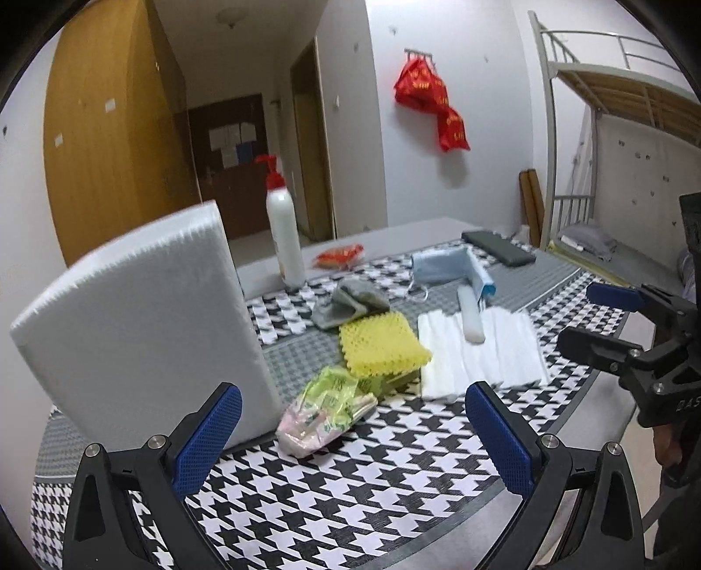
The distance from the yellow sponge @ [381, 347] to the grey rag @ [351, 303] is 6.9 cm.
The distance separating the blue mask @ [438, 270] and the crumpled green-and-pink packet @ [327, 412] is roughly 26.0 cm.
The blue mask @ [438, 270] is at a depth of 35.9 cm.
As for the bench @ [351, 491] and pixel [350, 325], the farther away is pixel [350, 325].
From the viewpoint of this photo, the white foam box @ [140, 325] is 11.6 cm away.
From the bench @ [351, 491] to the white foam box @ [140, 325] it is 16.5 cm.
